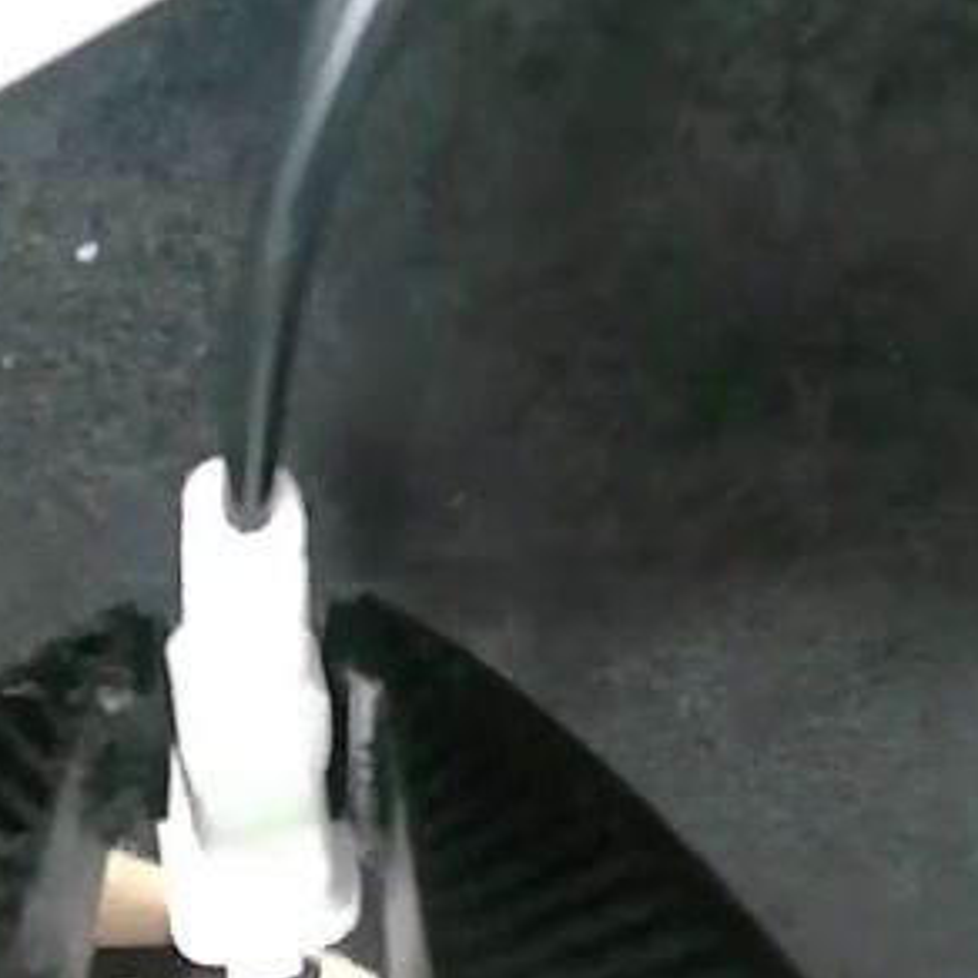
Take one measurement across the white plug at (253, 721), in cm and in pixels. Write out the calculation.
Physical size: about 1.3 cm
Endpoints: (172, 721), (333, 721)
Size in pixels = 333 - 172 = 161 px
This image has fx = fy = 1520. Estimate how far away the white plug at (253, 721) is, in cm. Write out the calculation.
Depth = focal length * physical size / size in pixels = 1520 * 1.3 / 161 = 12.3 cm
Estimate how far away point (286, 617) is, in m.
0.114
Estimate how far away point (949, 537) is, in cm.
12.0
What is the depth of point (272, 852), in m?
0.124
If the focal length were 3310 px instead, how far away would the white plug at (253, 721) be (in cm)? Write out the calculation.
Depth = focal length * physical size / size in pixels = 3310 * 1.3 / 161 = 26.7 cm
